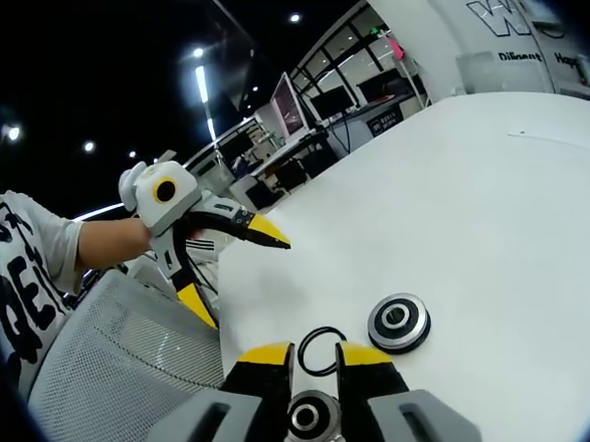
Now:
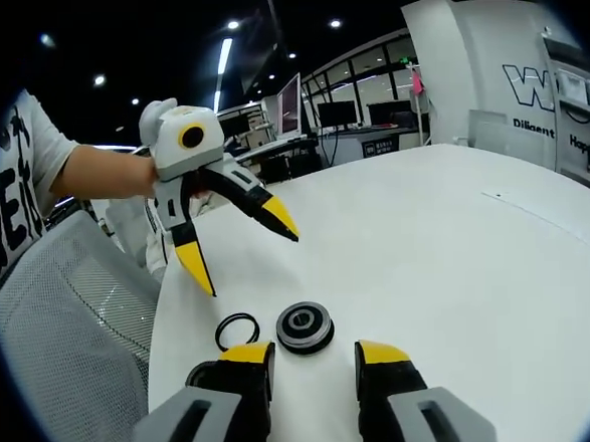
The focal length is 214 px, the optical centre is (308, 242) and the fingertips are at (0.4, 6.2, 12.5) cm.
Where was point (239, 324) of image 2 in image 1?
[323, 340]
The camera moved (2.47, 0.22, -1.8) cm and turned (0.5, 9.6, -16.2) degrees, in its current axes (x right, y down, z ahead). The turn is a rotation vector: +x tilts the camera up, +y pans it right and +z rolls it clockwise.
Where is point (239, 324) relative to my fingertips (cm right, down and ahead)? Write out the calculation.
In image 1: (323, 340)
Lens distortion: too large to triangulate
Depth ~ 18.2 cm
Right of the camera ~ -6.4 cm
Down from the camera ~ 7.7 cm
Offset = (right, down, depth) - fingertips = (-6.4, 7.7, 18.2) - (0.4, 6.2, 12.5) = (-6.8, 1.5, 5.7) cm
Is that point where the fingertips would close? no
